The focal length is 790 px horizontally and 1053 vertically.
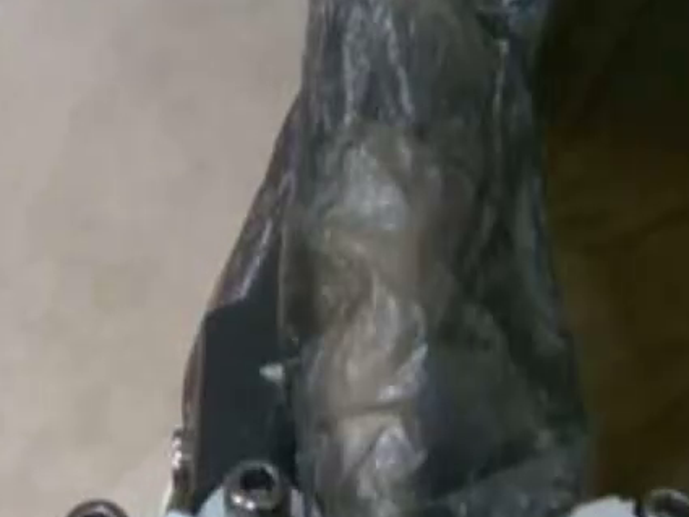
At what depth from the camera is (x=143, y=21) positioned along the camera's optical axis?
2.160ft

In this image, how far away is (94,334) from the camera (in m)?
0.494

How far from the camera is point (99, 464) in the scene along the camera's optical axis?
0.446 m

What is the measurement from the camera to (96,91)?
24.21 inches

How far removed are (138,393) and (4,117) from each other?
0.786 feet

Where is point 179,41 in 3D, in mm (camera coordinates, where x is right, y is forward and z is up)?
(-136, 646, 134)

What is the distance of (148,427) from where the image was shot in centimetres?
46.1

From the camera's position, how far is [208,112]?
60.2cm

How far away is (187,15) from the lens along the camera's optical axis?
66.4 cm

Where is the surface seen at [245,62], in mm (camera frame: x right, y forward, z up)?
(-80, 634, 117)

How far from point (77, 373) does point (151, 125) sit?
17.7cm

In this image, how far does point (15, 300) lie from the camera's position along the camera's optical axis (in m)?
0.506

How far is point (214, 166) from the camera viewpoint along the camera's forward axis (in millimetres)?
574

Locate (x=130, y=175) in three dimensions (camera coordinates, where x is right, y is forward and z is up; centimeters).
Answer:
(-15.6, 56.7, 4.6)
